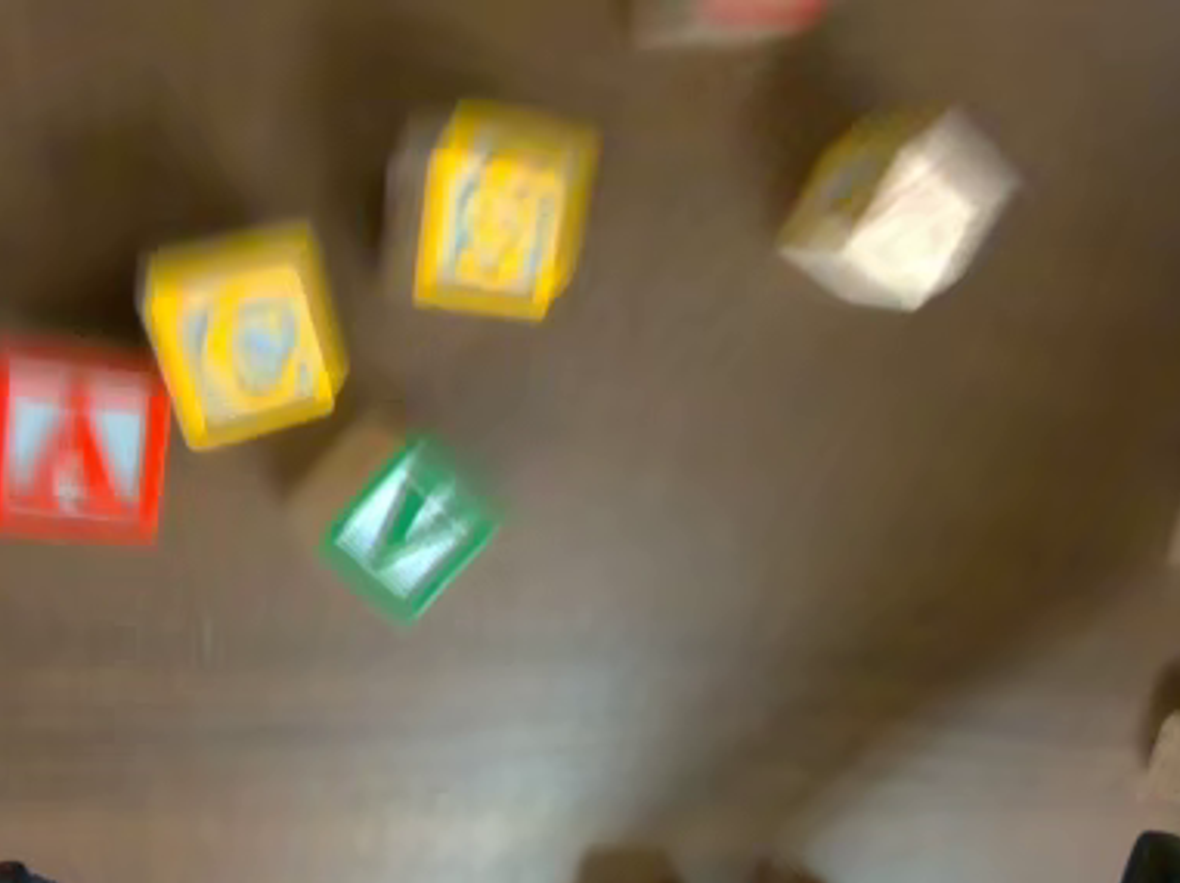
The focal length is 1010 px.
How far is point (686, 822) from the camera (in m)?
0.315
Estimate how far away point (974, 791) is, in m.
0.370
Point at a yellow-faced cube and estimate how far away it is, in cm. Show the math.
Position in the image: (233, 289)
Opposite edges: (221, 241), (266, 431)
Apparent size = sqrt((266 - 221)^2 + (431 - 241)^2) = 195 px
Real size ≈ 3.6 cm
Distance = focal length * real size / apparent size = 1010 * 3.6 / 195 = 18.6 cm
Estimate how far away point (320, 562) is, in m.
0.239
